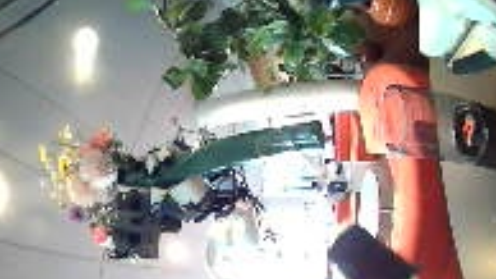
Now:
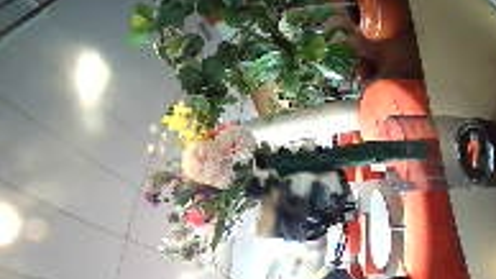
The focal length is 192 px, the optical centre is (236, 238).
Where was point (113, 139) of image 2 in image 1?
[104, 103]
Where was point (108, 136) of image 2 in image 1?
[102, 102]
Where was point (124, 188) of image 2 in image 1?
hidden
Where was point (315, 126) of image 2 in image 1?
[314, 102]
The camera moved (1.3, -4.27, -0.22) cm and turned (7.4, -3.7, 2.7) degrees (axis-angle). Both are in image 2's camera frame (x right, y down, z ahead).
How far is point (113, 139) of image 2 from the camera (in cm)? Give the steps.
In image 1: (104, 103)
Lens distortion: too large to triangulate
Depth by eye ≈ 157.7 cm
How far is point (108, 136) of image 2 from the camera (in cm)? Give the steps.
In image 1: (102, 102)
Lens distortion: too large to triangulate
Depth by eye ≈ 152.0 cm
